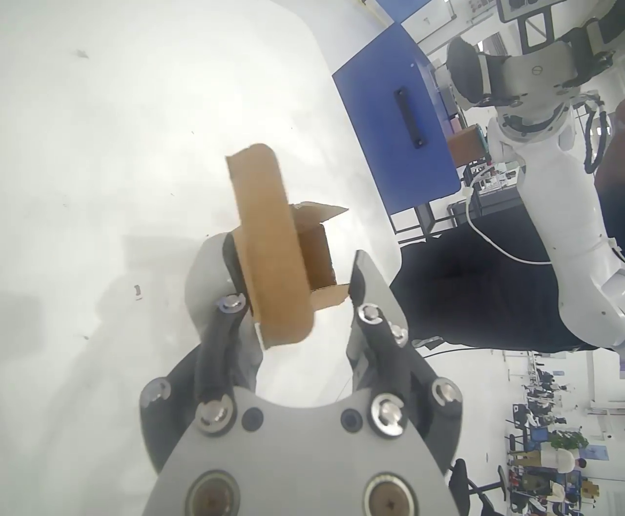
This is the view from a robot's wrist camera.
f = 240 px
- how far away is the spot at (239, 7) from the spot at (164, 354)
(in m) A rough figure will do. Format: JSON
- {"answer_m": 0.49}
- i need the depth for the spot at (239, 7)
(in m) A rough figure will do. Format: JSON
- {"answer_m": 0.33}
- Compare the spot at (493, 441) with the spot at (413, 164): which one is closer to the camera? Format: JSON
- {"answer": "spot at (413, 164)"}
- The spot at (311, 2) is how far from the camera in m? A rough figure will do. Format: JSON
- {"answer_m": 2.15}
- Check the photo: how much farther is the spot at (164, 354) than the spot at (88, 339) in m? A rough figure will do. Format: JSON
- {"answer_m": 0.03}
